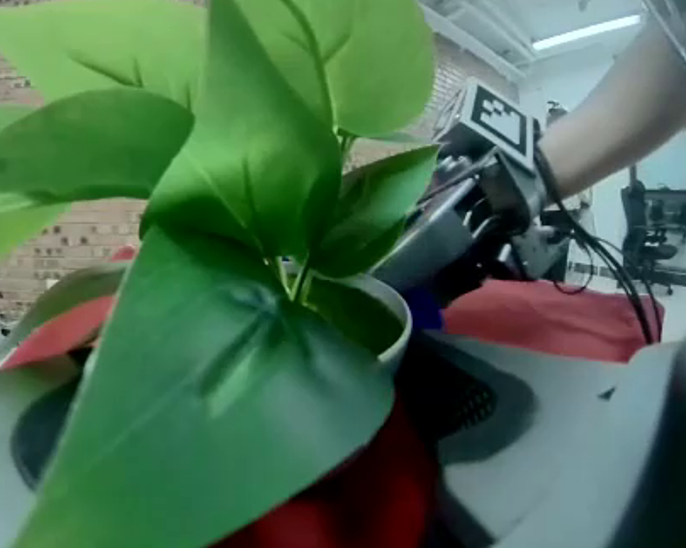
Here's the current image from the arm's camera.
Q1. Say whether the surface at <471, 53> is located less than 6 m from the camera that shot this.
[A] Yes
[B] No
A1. [A]

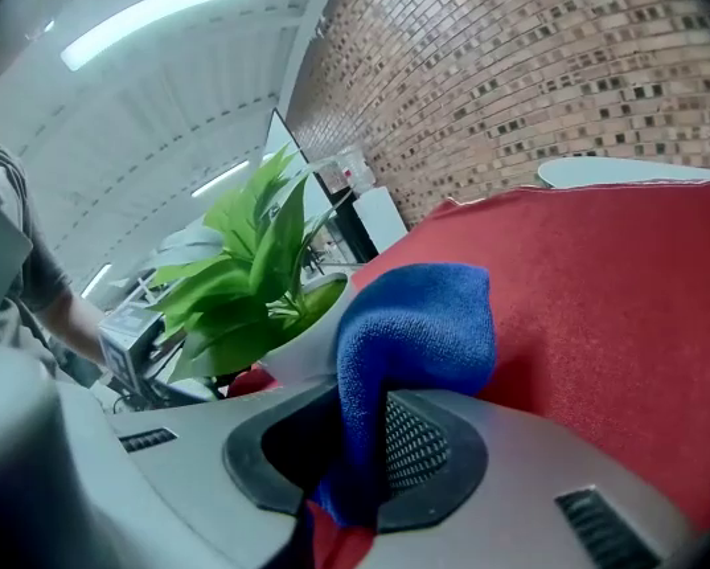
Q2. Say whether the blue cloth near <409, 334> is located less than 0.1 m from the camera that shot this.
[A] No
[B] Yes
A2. [B]

